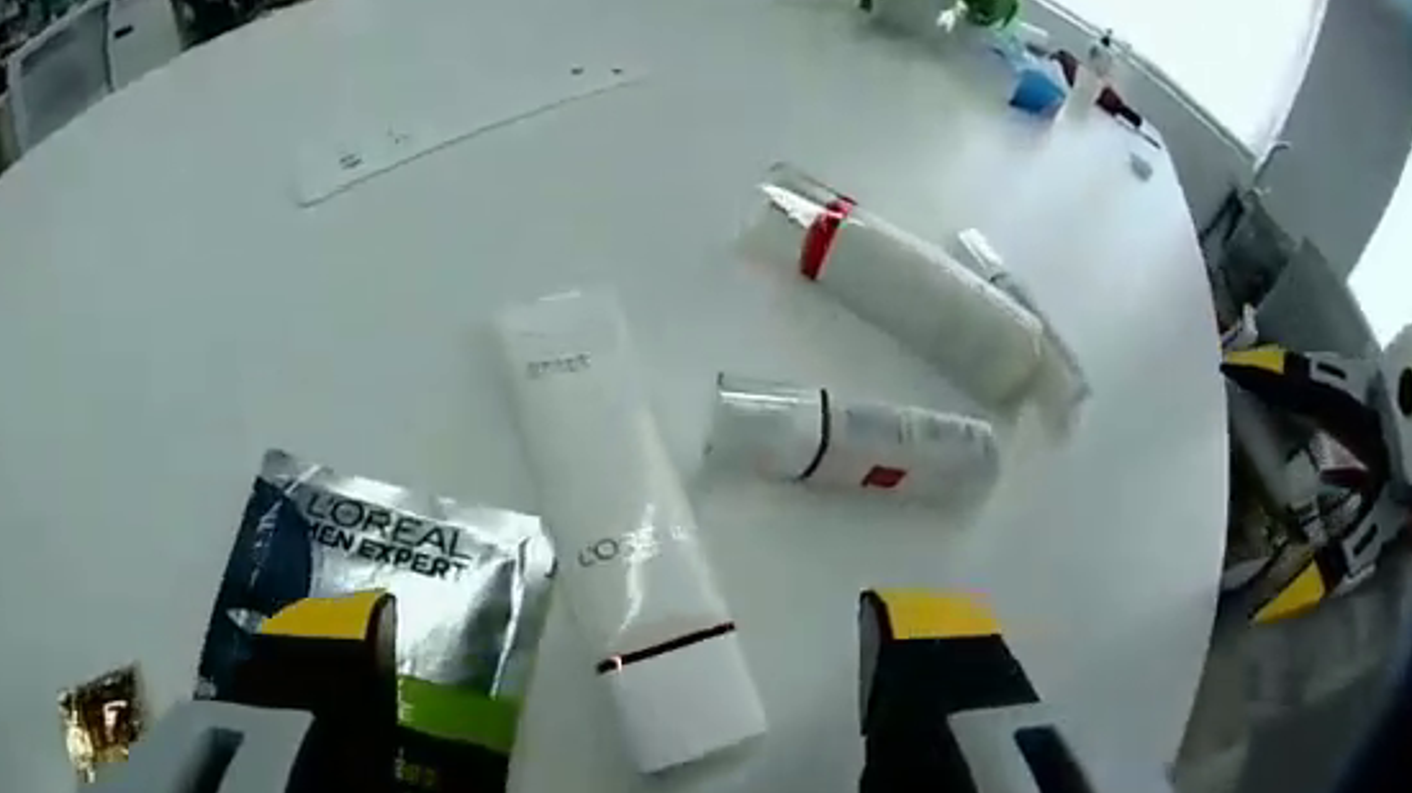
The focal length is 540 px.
To fit around the white Revitalift tube at <635, 581>, the fingers should spread 4.4 cm.
distance from the white Revitalift tube at <635, 581> to the smaller white tube at <779, 429> is roughly 7.4 cm
The smaller white tube at <779, 429> appears at a camera distance of 18.3 cm.
